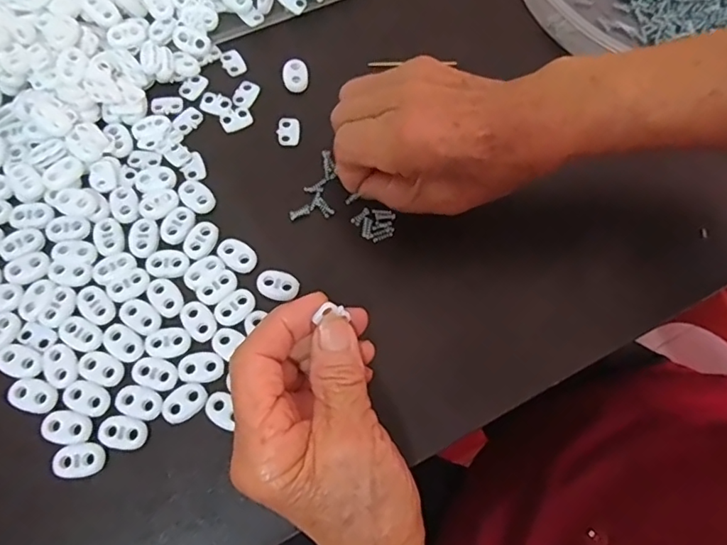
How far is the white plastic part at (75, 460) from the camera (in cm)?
25.5
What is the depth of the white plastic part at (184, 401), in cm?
26.7
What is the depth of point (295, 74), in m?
0.34
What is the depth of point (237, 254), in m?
0.30
